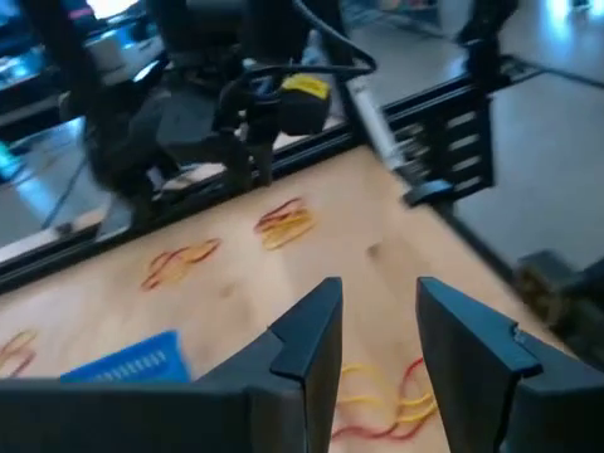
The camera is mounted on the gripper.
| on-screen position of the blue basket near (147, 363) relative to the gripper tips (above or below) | below |
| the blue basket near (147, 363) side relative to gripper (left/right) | left |
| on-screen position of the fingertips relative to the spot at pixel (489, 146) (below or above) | below |
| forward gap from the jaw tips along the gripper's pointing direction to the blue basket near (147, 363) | 20 centimetres |
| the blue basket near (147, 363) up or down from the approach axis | down |
